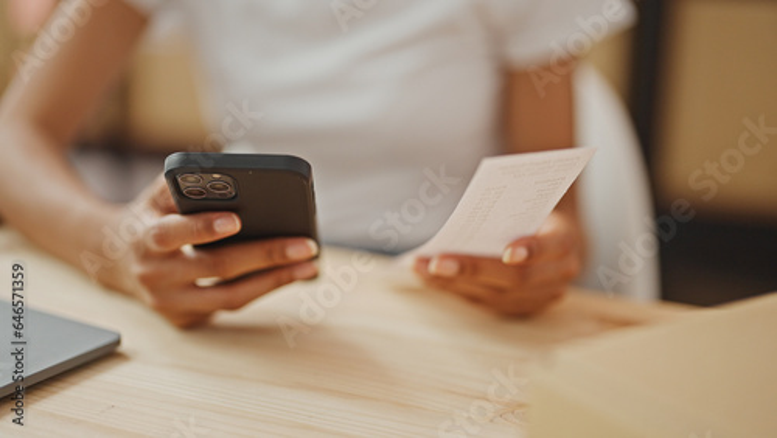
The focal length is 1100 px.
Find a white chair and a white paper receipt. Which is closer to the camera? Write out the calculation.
White chair: at (616, 194), depth ≈ 92.0 cm
White paper receipt: at (507, 201), depth ≈ 56.6 cm
Compare the depths: 56.6 < 92.0
Closer: white paper receipt
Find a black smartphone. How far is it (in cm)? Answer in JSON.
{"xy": [246, 191], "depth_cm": 58.7}
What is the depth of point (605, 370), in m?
0.47
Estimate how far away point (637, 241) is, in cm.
91.2
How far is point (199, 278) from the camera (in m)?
0.64
